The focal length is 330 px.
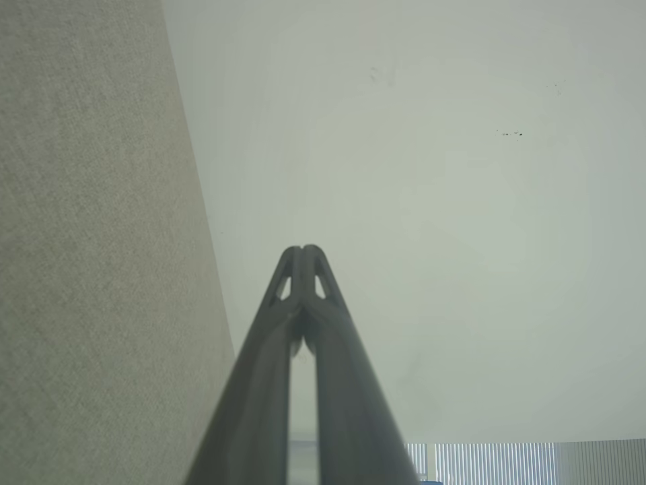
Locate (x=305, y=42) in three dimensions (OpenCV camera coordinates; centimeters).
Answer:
(-2.8, -30.6, 48.7)

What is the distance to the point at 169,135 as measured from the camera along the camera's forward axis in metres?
0.31

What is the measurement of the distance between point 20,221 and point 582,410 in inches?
52.67

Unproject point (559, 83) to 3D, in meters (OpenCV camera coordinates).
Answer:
(0.396, -0.266, 0.537)

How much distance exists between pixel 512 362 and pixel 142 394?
100.2 cm

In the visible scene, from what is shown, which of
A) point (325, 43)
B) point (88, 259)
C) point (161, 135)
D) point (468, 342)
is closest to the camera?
point (88, 259)

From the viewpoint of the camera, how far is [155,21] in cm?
28.0

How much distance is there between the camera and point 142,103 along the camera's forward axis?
25.6 cm

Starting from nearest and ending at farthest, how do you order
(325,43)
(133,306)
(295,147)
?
(133,306), (325,43), (295,147)

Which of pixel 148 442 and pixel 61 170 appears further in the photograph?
pixel 148 442

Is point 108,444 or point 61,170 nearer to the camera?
point 61,170

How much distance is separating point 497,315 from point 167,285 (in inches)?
32.98

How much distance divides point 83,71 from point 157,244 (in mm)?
141

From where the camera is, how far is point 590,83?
1.765 feet

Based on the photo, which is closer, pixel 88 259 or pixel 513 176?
pixel 88 259

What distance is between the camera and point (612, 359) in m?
0.95

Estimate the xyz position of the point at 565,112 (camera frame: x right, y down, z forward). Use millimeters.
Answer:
(426, -229, 566)

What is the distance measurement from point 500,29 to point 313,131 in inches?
12.92

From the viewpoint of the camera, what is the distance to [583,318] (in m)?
0.89

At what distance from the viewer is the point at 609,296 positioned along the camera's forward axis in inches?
33.07

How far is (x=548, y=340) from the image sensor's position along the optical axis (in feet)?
3.06

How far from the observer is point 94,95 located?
195 mm

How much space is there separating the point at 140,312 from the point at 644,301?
1161 mm
